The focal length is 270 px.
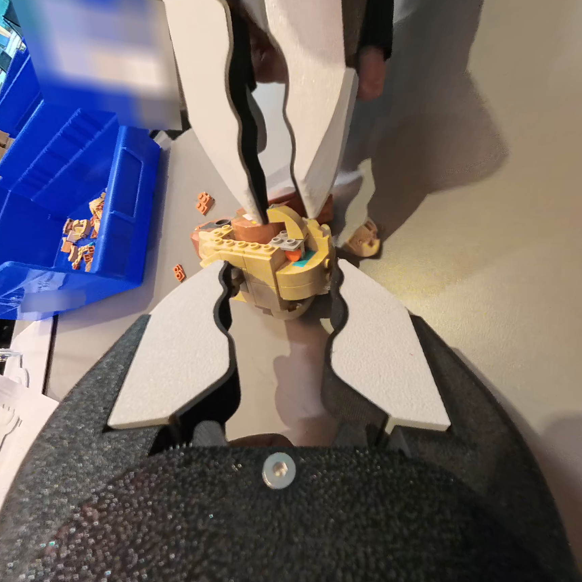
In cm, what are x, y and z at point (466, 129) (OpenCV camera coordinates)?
(9.3, -8.5, 14.5)

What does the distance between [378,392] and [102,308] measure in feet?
1.137

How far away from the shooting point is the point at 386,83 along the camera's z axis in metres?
0.178

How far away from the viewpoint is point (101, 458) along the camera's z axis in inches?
2.12

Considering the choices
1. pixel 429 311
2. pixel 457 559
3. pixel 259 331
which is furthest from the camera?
pixel 259 331

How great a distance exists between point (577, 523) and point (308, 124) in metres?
0.168

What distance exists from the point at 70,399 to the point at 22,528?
0.024 metres

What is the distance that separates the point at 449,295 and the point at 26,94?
0.681 meters

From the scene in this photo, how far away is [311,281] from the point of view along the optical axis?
0.134m

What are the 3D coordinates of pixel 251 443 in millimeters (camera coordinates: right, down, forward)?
(-19, 73, 132)

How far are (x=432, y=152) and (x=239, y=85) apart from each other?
0.108 metres

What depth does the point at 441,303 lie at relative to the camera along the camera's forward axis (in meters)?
0.133

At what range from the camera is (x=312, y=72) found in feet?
0.317

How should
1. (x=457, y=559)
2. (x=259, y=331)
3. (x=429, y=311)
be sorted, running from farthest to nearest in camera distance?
(x=259, y=331), (x=429, y=311), (x=457, y=559)

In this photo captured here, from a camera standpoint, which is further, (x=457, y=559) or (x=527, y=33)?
(x=527, y=33)

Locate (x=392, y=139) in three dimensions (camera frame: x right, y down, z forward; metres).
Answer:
(0.062, -0.093, 0.167)

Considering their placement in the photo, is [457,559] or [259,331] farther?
[259,331]

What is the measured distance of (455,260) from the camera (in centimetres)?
13.4

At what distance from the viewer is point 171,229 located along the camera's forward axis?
27.6 centimetres

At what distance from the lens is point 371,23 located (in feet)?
0.330

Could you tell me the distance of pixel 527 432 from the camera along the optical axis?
107 mm

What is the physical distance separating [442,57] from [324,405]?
8.17 inches

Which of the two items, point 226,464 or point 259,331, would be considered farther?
point 259,331
